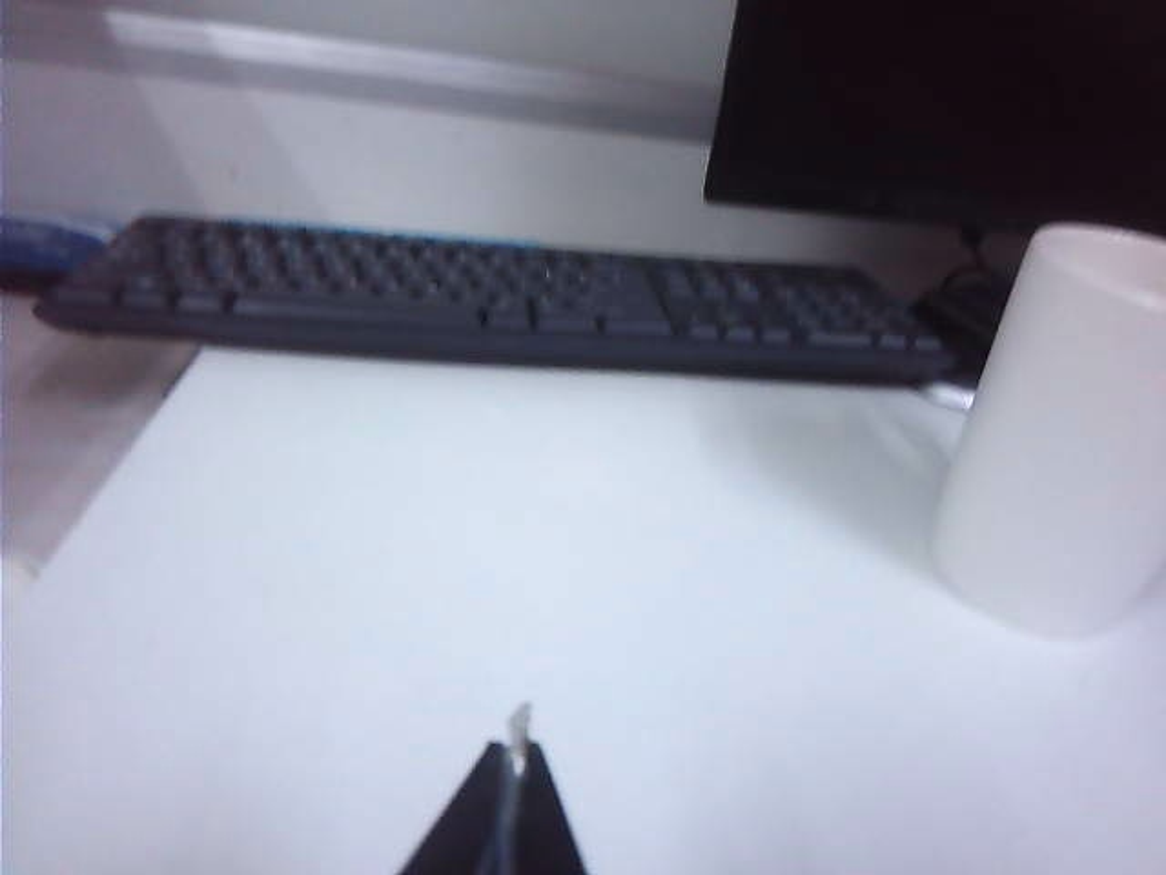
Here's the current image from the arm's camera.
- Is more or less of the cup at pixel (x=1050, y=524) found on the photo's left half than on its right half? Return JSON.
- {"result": "less"}
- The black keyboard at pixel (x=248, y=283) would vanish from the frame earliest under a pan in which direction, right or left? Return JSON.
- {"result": "right"}
